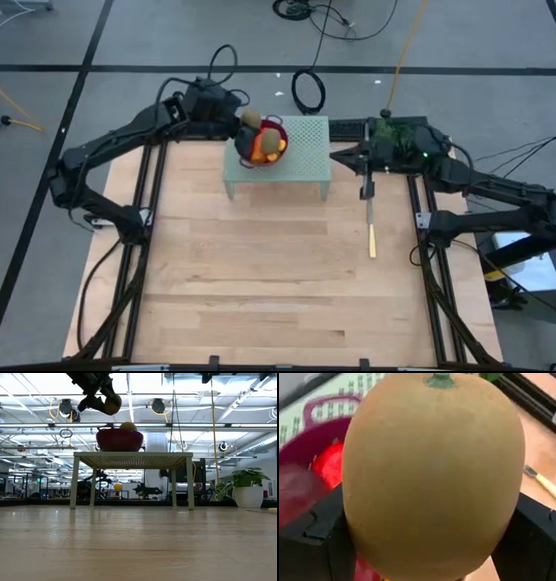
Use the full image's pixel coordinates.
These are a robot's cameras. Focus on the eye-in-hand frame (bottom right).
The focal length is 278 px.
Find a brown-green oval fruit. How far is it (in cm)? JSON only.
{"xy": [434, 451], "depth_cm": 6.3}
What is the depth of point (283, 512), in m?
0.149
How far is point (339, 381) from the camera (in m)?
0.326
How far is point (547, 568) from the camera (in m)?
0.061
